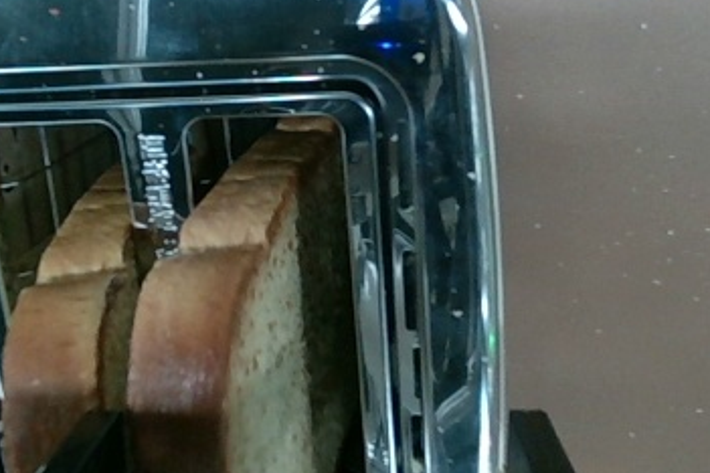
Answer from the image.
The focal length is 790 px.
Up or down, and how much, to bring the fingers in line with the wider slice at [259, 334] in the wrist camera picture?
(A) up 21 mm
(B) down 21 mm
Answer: (A)
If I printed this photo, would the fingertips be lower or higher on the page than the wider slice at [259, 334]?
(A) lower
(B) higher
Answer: (A)
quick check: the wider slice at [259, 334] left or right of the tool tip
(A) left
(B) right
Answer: (A)
